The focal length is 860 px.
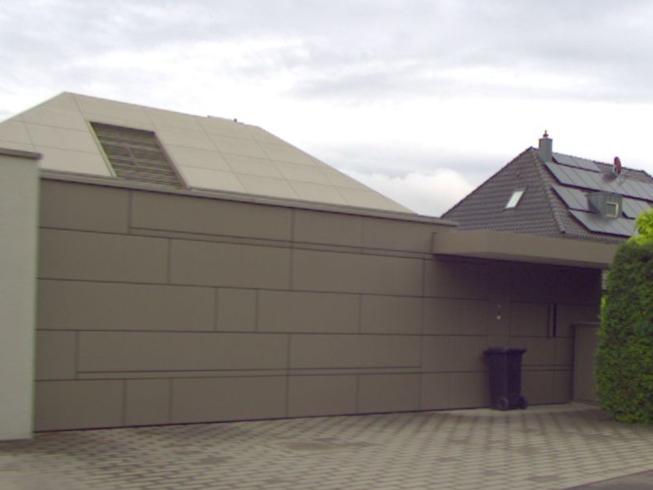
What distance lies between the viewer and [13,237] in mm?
8839

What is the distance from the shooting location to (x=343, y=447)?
8.38 m

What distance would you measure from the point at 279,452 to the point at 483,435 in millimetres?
2401

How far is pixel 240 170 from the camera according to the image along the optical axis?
29.1 m

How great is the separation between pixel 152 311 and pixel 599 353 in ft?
19.0

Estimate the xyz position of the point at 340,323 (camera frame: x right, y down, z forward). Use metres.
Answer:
(0.19, 1.02, 11.44)

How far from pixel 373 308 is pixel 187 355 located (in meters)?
2.76

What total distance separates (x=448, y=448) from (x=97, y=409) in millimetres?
4025

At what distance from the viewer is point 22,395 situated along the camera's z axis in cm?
881

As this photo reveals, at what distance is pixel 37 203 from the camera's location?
371 inches

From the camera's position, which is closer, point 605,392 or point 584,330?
point 605,392

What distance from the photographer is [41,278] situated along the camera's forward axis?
9.42 m

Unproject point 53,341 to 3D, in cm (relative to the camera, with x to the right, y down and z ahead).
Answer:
(-295, 101, 944)

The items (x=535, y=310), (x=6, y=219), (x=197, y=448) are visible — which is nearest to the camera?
(x=197, y=448)

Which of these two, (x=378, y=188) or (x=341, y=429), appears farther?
(x=378, y=188)

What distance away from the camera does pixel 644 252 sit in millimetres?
10964

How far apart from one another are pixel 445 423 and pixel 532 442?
1841mm

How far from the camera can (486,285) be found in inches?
509

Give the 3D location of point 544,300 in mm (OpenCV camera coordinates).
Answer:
(3534, 864, 13611)

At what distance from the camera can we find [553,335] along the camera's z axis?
1373cm

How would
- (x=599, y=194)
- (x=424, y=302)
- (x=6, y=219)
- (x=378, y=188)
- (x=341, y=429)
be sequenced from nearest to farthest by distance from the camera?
(x=6, y=219)
(x=341, y=429)
(x=424, y=302)
(x=378, y=188)
(x=599, y=194)

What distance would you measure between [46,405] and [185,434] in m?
1.54

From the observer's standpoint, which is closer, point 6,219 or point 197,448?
point 197,448
